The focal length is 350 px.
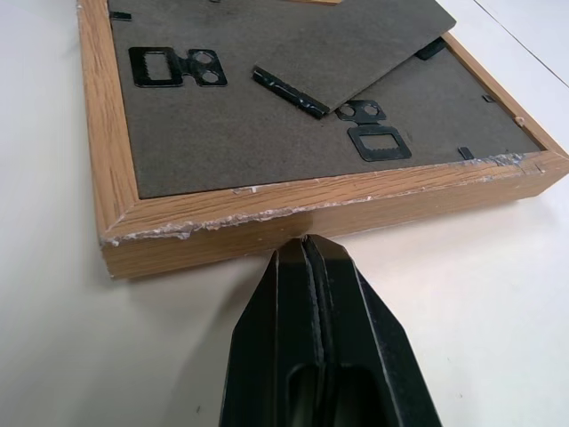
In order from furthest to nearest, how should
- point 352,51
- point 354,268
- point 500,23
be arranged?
point 500,23, point 352,51, point 354,268

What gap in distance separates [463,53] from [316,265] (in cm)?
16.6

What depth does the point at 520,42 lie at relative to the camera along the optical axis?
27.5 centimetres

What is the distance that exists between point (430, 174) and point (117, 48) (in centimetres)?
10.9

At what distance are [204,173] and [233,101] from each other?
3.3 centimetres

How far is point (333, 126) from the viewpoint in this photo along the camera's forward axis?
0.391 ft

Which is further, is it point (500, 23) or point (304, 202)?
point (500, 23)

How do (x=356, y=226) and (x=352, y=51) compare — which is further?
(x=352, y=51)

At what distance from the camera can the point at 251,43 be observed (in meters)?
0.132

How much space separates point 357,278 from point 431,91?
0.115 meters

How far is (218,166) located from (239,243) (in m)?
0.021

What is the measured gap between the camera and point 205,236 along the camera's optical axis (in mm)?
81

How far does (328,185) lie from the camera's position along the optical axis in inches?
3.87

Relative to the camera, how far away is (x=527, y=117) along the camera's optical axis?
15.6cm

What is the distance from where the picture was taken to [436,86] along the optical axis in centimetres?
15.5

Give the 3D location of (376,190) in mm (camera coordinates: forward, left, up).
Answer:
(102, -28, 6)

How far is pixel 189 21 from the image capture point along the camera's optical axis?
0.131 meters

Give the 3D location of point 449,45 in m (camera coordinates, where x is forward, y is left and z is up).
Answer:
(0.184, -0.090, 0.089)

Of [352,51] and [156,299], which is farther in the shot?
[352,51]

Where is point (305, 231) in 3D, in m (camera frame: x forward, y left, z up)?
(0.096, -0.007, -0.005)

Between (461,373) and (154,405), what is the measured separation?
8.8 centimetres

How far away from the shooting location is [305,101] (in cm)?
11.8

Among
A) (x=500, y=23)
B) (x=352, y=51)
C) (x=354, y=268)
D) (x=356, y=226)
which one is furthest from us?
(x=500, y=23)
